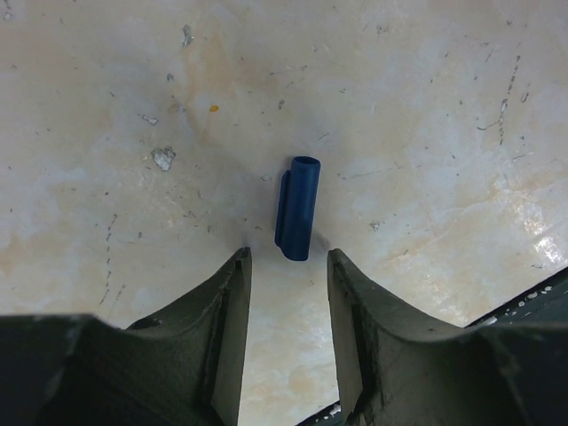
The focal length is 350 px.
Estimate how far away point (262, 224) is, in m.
0.145
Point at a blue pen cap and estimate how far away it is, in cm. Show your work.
Position in the image: (297, 209)
Opposite edges: (289, 258), (303, 156)
Size in pixels = sqrt((303 - 289)^2 + (258 - 156)^2) = 103 px
Real size ≈ 4.3 cm
Distance = focal length * real size / size in pixels = 350 * 4.3 / 103 = 14.6 cm
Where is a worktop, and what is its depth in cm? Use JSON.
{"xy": [426, 134], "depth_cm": 13.2}
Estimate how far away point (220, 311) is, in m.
0.086
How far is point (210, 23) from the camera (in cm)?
11.1
